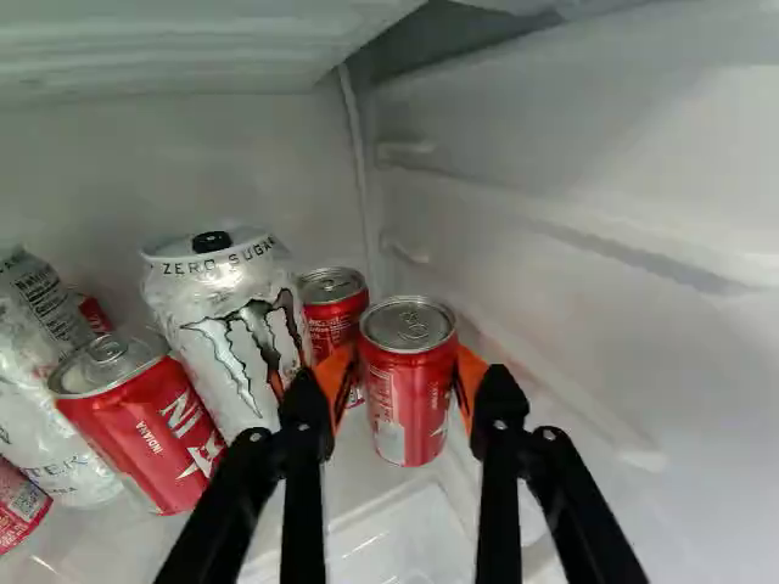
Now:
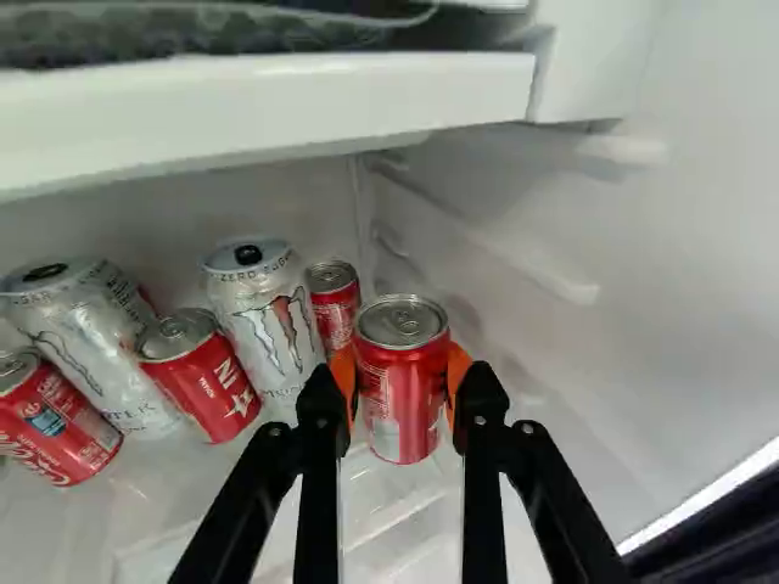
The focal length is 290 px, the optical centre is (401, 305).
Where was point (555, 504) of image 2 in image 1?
on the gripper
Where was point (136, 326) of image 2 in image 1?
[61, 347]
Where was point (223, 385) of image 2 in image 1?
[175, 432]
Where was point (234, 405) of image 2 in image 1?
[191, 462]
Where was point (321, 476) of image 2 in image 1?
on the gripper
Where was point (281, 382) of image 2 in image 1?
hidden
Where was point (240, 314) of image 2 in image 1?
[193, 326]
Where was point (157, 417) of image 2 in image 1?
[90, 476]
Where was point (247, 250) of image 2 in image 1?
[212, 236]
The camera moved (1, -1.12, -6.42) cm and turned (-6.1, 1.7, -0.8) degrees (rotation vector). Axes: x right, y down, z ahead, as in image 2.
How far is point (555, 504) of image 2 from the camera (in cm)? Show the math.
Match in image 1: it moves with the camera, so can't triangulate
Estimated depth ≈ 9.4 cm
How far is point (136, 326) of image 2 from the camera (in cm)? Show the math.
Match in image 1: (61, 347)
Lens distortion: too large to triangulate
Estimated depth ≈ 20.7 cm
